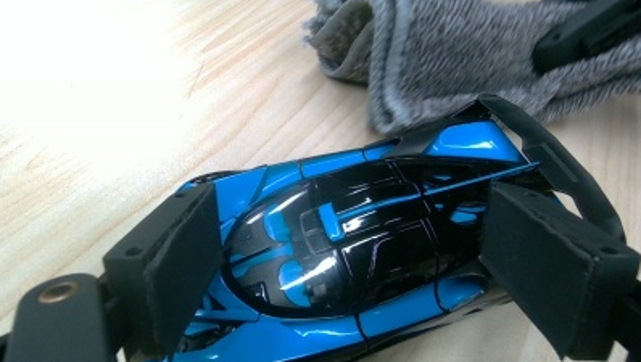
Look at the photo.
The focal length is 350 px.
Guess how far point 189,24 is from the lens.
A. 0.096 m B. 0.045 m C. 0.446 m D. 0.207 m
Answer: D.
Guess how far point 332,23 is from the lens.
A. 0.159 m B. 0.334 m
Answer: A.
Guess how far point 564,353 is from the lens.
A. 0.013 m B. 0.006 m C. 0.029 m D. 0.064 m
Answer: D.
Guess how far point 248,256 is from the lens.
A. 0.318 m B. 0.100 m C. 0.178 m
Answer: B.
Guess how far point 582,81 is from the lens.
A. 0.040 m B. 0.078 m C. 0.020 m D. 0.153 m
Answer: D.
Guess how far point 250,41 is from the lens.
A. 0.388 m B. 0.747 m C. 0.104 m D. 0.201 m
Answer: D.
